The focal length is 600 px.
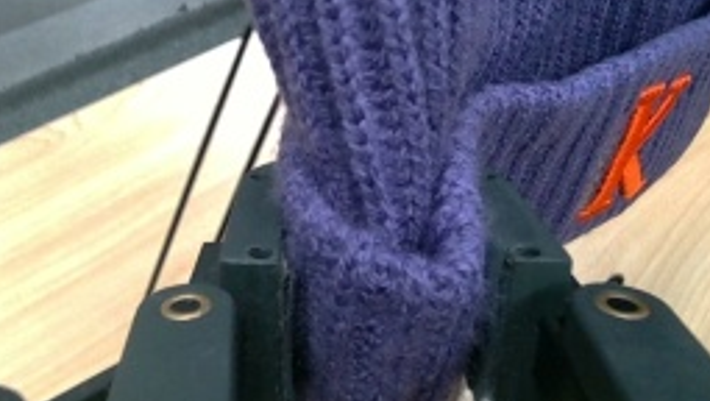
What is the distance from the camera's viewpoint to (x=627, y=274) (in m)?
0.38

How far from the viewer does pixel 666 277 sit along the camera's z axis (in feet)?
1.26

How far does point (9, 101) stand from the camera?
1.22 metres

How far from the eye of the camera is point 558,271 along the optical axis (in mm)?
73

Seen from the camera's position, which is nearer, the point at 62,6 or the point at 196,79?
the point at 196,79

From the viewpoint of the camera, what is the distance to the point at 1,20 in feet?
4.53

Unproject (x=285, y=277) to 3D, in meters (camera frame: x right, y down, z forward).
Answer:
(-0.009, 0.010, 0.079)

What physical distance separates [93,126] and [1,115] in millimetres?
953

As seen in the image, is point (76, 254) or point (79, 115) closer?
point (76, 254)

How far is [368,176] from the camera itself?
2.90 inches

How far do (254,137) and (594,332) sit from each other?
381 mm

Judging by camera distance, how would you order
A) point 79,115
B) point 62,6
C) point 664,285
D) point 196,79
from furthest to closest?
point 62,6 → point 196,79 → point 79,115 → point 664,285

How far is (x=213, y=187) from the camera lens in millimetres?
396

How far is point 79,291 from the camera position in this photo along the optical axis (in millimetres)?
338

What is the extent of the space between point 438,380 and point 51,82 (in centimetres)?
139.4

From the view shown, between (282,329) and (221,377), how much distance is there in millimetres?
19

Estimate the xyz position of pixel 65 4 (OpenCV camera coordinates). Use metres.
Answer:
(-0.733, -0.497, 1.445)
